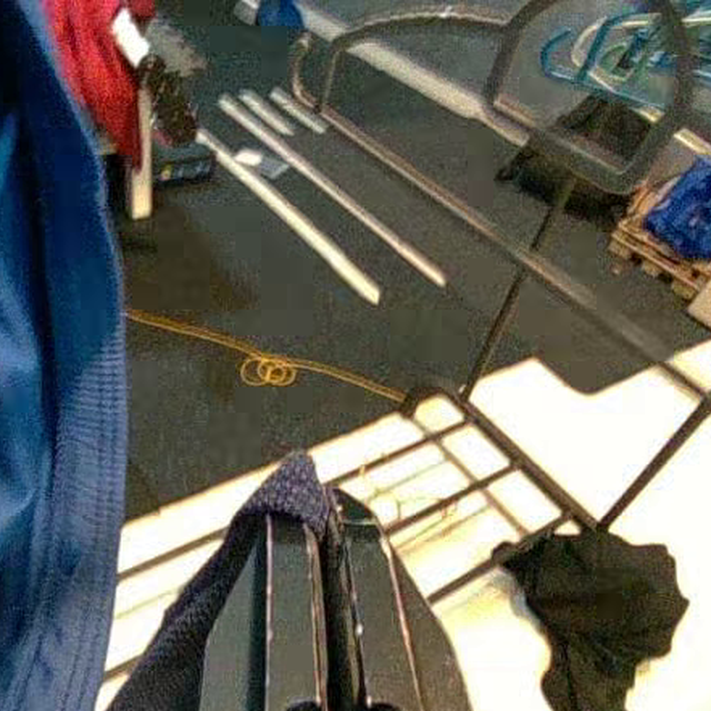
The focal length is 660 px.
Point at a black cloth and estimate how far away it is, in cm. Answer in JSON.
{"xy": [598, 605], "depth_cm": 91.3}
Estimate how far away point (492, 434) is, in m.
1.043
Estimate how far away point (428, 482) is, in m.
1.097
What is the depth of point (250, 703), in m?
0.067
